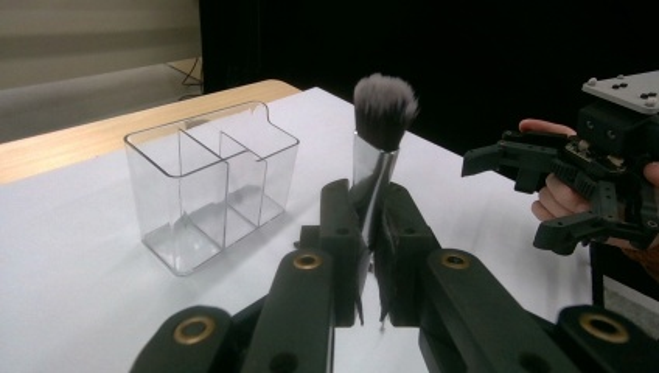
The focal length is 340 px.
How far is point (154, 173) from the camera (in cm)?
21.8
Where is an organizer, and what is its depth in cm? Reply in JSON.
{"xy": [212, 193], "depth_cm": 24.3}
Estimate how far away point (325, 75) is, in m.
1.265
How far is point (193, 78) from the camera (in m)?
1.977
